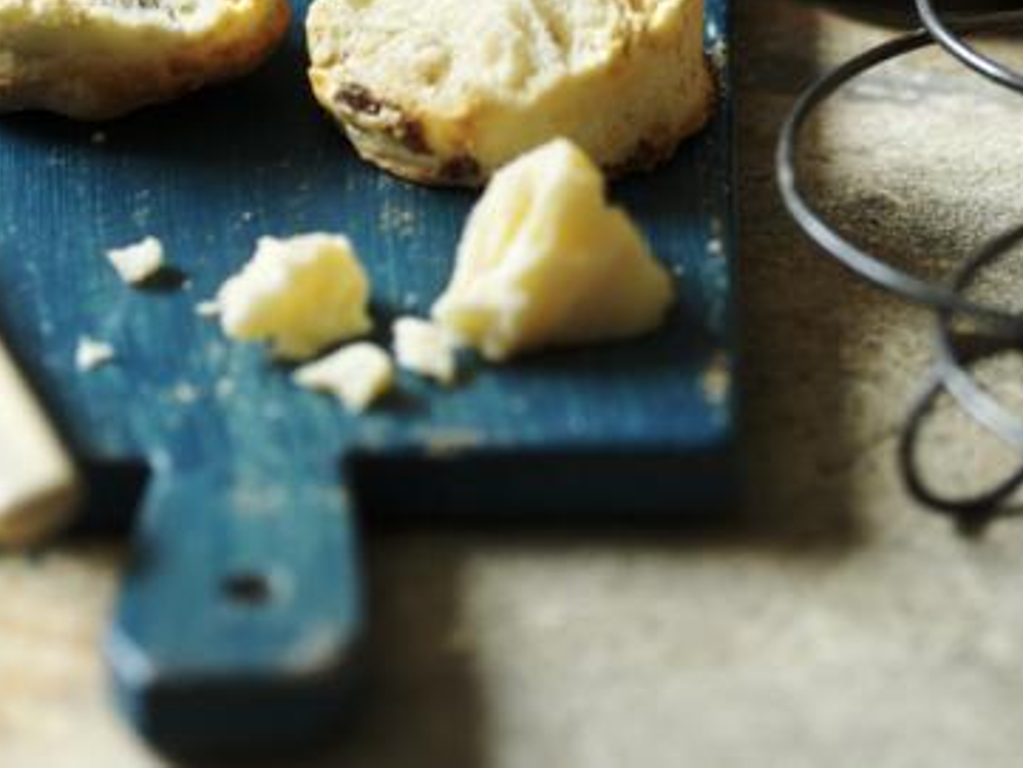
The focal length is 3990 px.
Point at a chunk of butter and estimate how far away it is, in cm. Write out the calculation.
Location: (551, 262)
Opposite edges: (432, 310), (641, 236)
Size in pixels = √((641 - 432)² + (310 - 236)²) = 222 px
Actual size ≈ 3.2 cm
Distance from the camera = focal length × actual size / size in pixels = 3990 × 3.2 / 222 = 57.5 cm
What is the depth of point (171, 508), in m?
0.549
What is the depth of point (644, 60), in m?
0.623
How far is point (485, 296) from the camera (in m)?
0.579
